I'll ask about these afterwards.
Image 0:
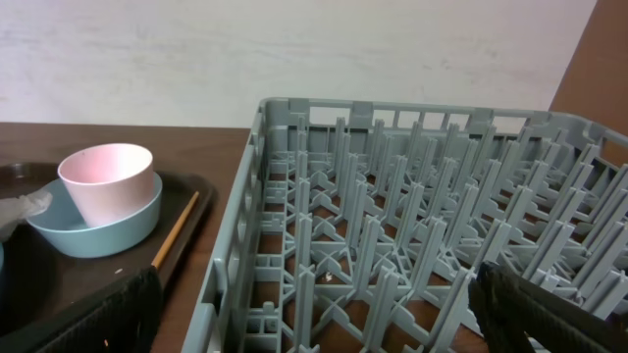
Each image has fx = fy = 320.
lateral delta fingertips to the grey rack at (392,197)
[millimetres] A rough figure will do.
91 millimetres right to line up with the grey rack at (392,197).
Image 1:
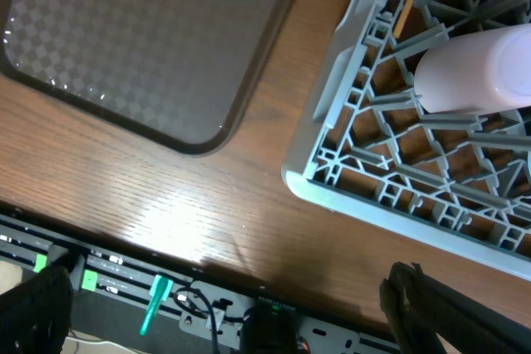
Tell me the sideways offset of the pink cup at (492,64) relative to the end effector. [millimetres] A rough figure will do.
192 millimetres right, more or less.
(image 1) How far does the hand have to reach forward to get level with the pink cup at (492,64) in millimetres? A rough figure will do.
Approximately 168 millimetres.
